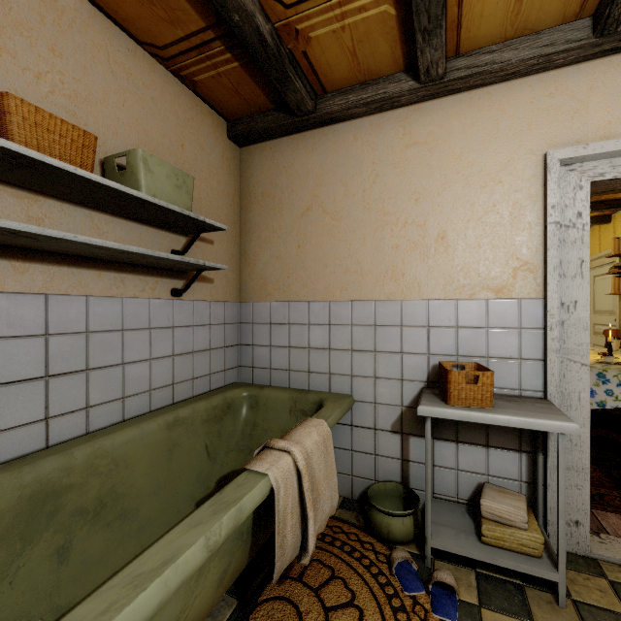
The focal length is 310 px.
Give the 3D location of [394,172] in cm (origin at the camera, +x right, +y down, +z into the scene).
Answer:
(59, -97, 218)

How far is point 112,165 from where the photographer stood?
1540mm

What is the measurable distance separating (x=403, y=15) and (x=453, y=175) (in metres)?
0.90

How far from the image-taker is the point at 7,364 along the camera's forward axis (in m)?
1.26

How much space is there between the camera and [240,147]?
106 inches

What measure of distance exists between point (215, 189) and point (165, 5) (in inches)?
40.8

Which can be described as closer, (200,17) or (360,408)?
(200,17)

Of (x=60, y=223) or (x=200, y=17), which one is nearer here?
(x=60, y=223)

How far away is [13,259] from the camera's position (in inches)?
50.1

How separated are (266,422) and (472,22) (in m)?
2.74

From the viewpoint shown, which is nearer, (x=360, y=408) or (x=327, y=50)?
(x=327, y=50)

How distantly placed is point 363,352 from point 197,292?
50.2 inches

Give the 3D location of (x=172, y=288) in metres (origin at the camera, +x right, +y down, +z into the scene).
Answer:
(-0.89, -0.14, 2.00)

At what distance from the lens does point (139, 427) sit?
1651 millimetres

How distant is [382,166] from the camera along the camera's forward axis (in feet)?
7.24

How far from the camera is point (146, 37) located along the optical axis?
174cm

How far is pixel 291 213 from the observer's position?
249 cm

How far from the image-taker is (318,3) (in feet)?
5.09

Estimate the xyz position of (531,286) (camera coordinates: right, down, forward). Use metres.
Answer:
(1.32, -0.14, 1.86)

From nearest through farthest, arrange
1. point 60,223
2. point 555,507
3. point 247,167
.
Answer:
point 60,223
point 555,507
point 247,167

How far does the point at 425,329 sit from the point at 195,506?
5.92 ft

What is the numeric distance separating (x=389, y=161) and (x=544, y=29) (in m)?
1.00

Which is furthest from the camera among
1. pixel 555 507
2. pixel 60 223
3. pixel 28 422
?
pixel 555 507
